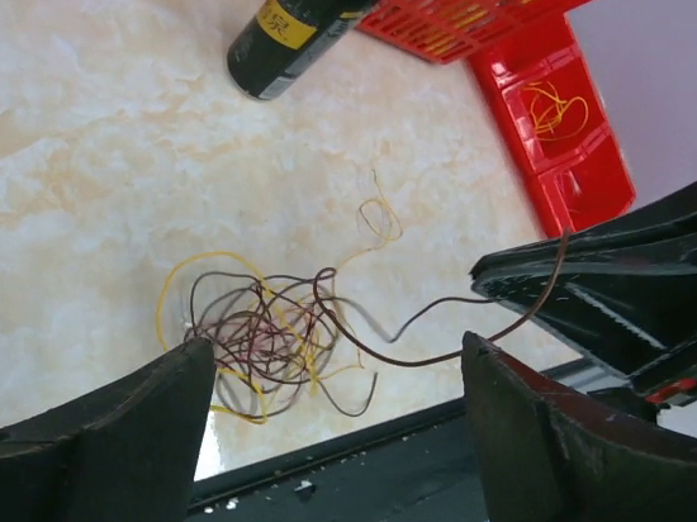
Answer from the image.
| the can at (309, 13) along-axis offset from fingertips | 27.7 cm |
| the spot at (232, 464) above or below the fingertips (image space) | below |
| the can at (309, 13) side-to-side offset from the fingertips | left 1.9 cm |
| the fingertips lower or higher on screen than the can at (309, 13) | lower |
